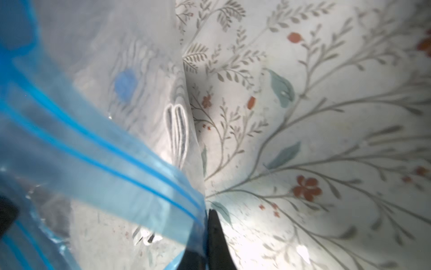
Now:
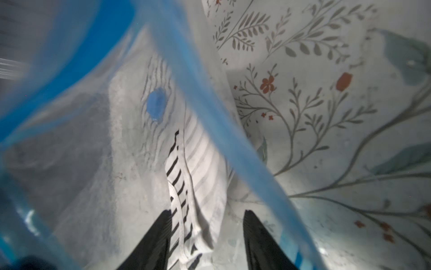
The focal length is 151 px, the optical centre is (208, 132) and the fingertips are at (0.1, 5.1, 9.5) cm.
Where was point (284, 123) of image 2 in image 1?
[217, 132]
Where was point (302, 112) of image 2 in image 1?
[228, 124]
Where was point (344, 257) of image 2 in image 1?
[254, 234]
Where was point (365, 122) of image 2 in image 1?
[263, 132]
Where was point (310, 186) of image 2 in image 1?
[234, 182]
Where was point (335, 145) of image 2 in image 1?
[248, 149]
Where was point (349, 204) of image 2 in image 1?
[256, 192]
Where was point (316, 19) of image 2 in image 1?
[235, 56]
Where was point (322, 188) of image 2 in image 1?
[241, 183]
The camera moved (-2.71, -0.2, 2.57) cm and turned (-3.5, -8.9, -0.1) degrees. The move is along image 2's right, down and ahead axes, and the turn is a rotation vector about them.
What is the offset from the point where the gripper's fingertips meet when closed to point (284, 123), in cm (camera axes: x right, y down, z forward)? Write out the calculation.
Match in image 1: (217, 132)
Lens distortion: small
Without the rotation = (217, 132) rotated by (3.5, 8.9, 0.1) degrees = (241, 123)
Disparity in x = 241 − 284 = -43 px
Pixels from centre = 241 − 208 = 33 px
Depth = (focal length × move right − pixels from centre × move ahead) / disparity = (151 × (-2.71) − 33 × 2.57) / (-43) = (-409.21 − 84.81) / (-43) = -494.02 / (-43) = 11.5 cm
Right of the camera = (x − centre x) × depth / focal length = (284 − 208) × 11.5 / 151 = 5.8 cm
Down from the camera = (y − centre y) × depth / focal length = (123 − 132) × 11.5 / 151 = -0.7 cm
Offset = (right, down, depth) − fingertips = (5.8, -0.7, 11.5) − (0.1, 5.1, 9.5) = (5.7, -5.8, 2.0) cm
Between the fingers? no
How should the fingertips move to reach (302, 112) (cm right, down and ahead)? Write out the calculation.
Match in image 1: (228, 124)
Lens distortion: small
Without the rotation = (228, 124) rotated by (3.5, 8.9, 0.1) degrees = (253, 114)
Disparity in x = 253 − 302 = -49 px
Pixels from centre = 253 − 208 = 45 px
Depth = (focal length × move right − pixels from centre × move ahead) / disparity = (151 × (-2.71) − 45 × 2.57) / (-49) = (-409.21 − 115.65) / (-49) = -524.86 / (-49) = 10.7 cm
Right of the camera = (x − centre x) × depth / focal length = (302 − 208) × 10.7 / 151 = 6.7 cm
Down from the camera = (y − centre y) × depth / focal length = (112 − 132) × 10.7 / 151 = -1.4 cm
Offset = (right, down, depth) − fingertips = (6.7, -1.4, 10.7) − (0.1, 5.1, 9.5) = (6.6, -6.5, 1.2) cm
Between the fingers? no
